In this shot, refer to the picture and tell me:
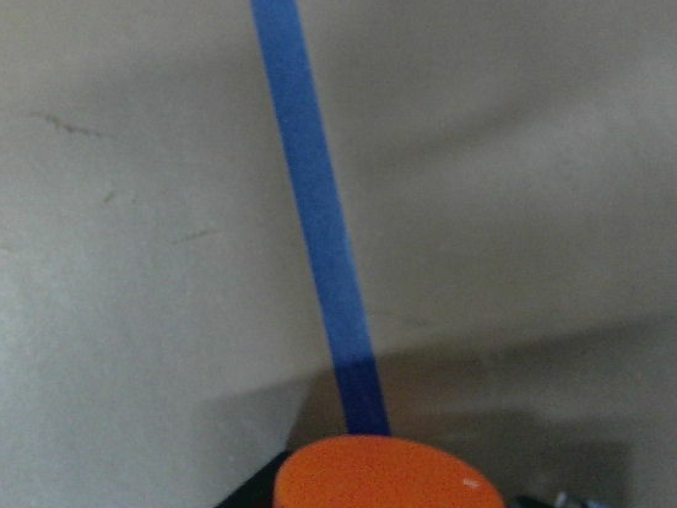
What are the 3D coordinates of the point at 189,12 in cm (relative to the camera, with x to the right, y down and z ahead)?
(-3.3, -5.3, 12.6)

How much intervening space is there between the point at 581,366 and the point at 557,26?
0.259 ft

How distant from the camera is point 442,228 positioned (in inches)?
5.14

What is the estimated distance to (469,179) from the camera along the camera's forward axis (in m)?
0.129

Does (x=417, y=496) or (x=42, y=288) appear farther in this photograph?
(x=42, y=288)

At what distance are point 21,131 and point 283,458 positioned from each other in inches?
3.80

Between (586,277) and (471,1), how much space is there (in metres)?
0.068

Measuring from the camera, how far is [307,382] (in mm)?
135

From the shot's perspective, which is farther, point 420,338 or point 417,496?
point 420,338

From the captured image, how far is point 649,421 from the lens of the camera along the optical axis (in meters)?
0.135

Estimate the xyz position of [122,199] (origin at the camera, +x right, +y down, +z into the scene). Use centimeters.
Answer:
(-4.9, -1.2, 13.1)

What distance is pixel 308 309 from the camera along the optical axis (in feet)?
0.437

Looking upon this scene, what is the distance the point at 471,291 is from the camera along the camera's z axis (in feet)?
0.434

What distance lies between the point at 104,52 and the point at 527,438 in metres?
0.133

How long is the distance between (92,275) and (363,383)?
68 mm

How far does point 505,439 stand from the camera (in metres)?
0.136

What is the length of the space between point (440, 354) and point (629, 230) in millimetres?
53

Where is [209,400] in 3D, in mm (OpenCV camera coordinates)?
(-31, 35, 136)

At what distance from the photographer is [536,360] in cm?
13.4

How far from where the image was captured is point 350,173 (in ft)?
0.425
